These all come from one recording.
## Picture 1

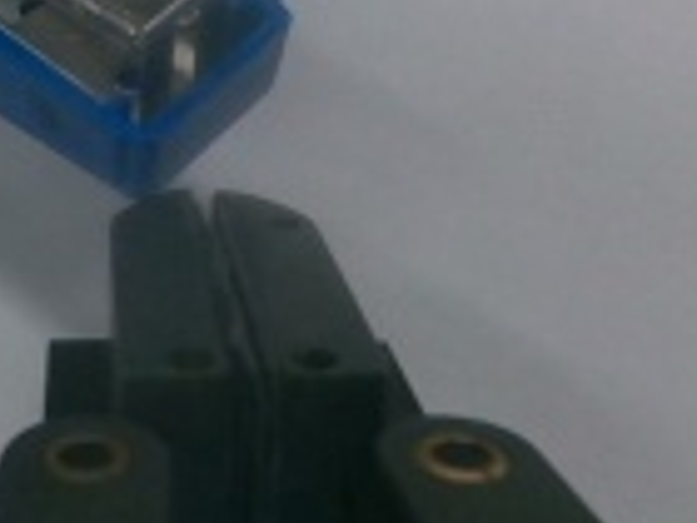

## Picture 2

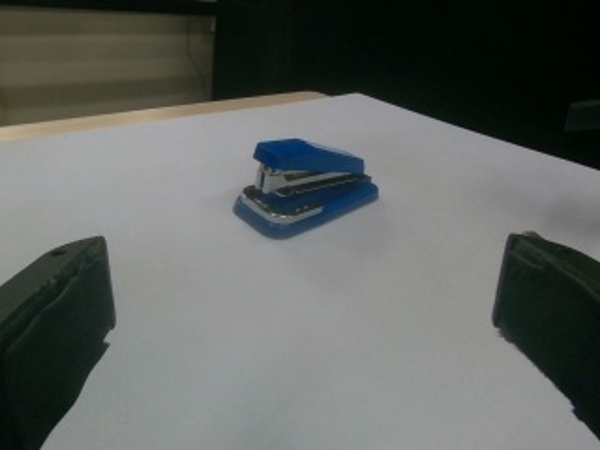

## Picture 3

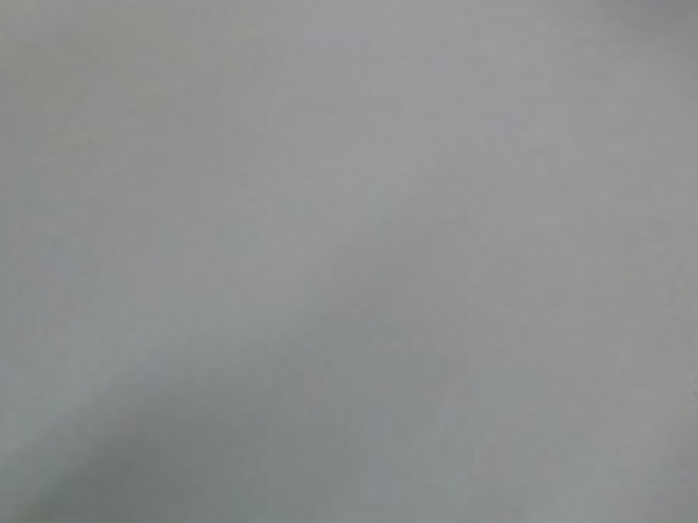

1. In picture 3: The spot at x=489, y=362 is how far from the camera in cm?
15.6
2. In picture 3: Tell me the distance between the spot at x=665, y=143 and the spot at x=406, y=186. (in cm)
5.5
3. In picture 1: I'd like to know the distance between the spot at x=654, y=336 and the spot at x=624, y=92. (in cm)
3.7
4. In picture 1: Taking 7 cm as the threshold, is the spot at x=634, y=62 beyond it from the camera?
Yes
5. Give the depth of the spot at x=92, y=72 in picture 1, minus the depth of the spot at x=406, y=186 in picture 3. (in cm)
-7.1
